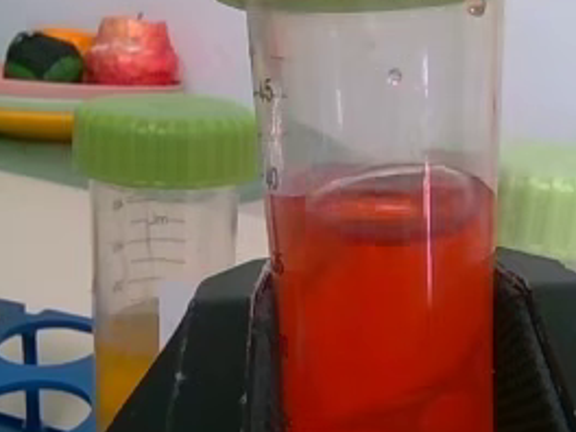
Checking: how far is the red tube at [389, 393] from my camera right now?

Roughly 8 cm

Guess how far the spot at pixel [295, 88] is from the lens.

Roughly 8 cm

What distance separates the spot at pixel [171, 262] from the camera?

Roughly 17 cm

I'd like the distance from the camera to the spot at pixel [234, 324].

Roughly 8 cm

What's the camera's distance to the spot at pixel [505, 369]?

Roughly 9 cm

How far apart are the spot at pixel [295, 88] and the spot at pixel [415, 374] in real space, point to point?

Roughly 3 cm

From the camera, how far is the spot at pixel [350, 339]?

Roughly 8 cm

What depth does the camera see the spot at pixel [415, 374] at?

Roughly 8 cm

